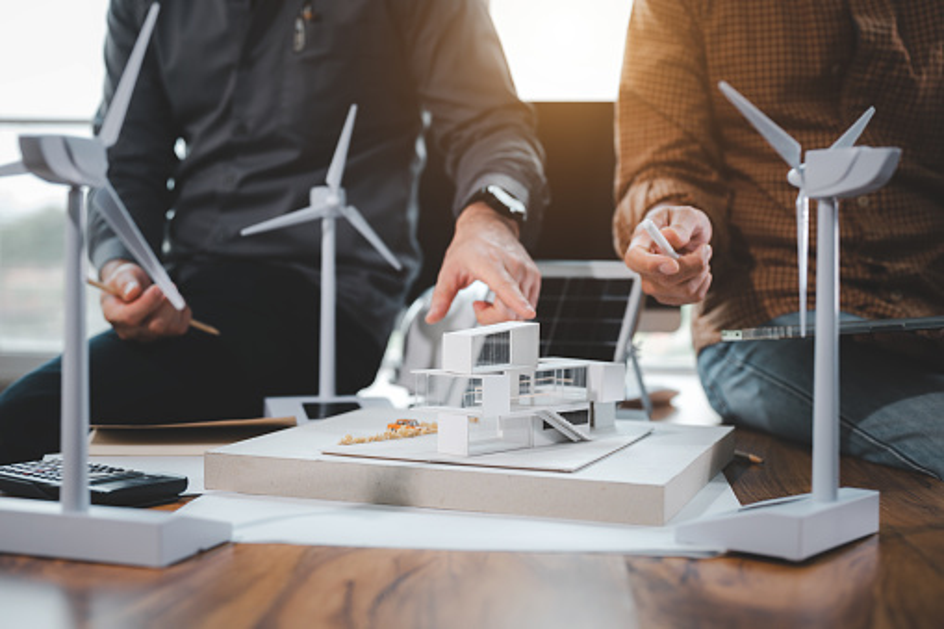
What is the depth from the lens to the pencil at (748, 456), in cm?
106.1
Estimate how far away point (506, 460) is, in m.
0.823
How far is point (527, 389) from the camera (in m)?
0.857
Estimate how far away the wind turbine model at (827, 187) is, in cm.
67.6
